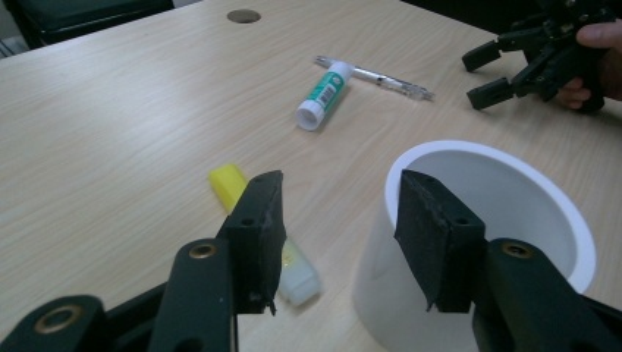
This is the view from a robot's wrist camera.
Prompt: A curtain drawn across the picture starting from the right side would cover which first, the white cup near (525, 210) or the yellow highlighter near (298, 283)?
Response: the white cup

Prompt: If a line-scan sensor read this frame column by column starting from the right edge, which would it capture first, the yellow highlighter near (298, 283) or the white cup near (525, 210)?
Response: the white cup

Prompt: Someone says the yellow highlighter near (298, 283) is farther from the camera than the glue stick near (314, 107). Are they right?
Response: no

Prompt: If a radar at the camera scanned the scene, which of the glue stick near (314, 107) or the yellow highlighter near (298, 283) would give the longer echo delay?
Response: the glue stick

